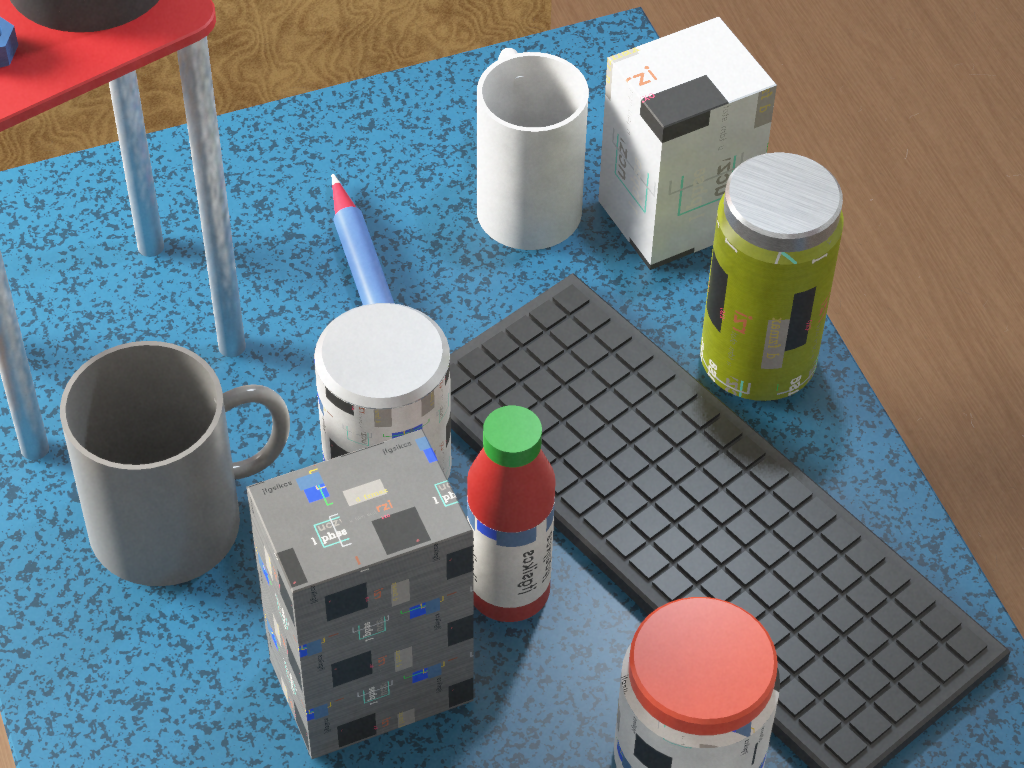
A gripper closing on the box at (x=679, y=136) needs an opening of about 0.10 m.
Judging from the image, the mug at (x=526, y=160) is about 0.12 m long.
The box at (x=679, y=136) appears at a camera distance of 1.34 m.
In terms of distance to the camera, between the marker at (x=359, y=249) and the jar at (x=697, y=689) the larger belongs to the marker.
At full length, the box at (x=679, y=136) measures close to 0.15 m.
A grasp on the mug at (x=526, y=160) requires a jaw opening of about 0.07 m.
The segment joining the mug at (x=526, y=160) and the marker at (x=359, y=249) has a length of 0.12 m.
